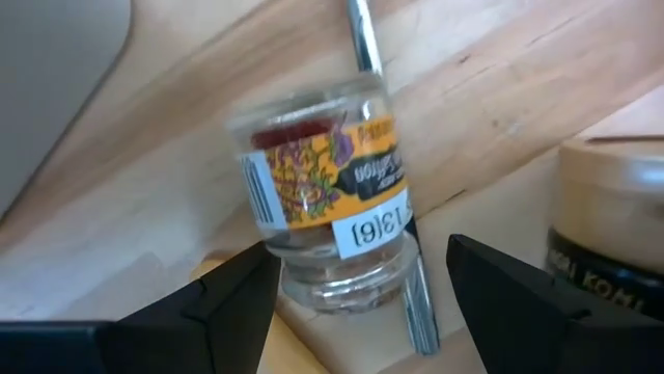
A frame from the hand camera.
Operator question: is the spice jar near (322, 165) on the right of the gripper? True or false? false
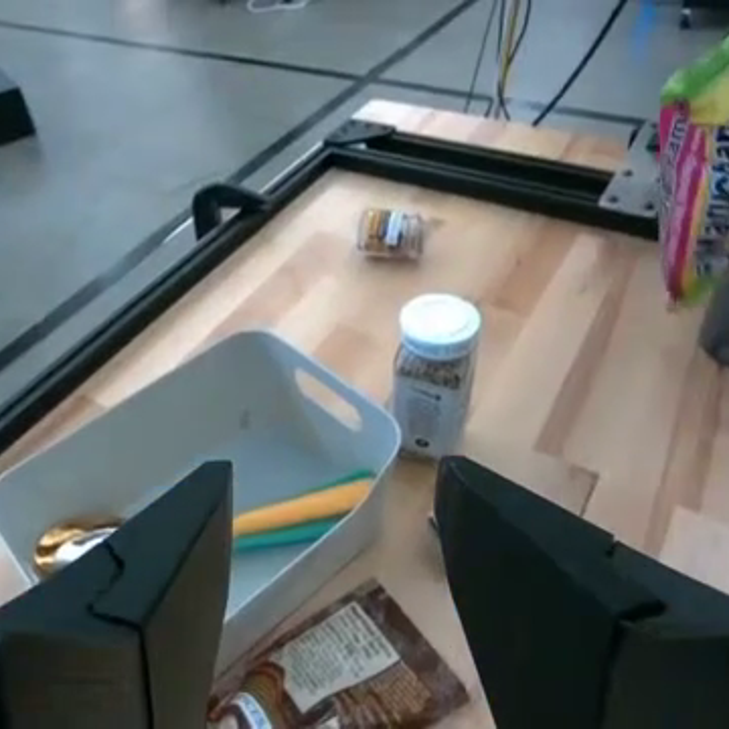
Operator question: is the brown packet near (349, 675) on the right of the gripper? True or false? true
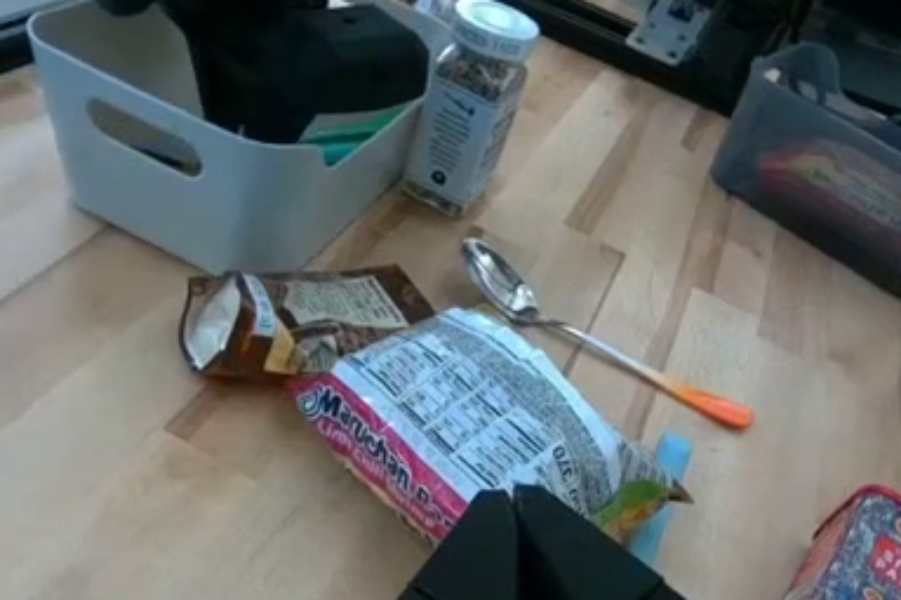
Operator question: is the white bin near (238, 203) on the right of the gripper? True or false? false
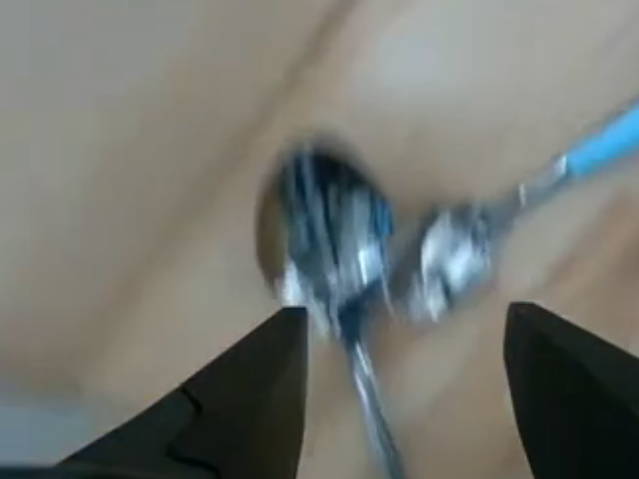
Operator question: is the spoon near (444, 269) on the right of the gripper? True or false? true
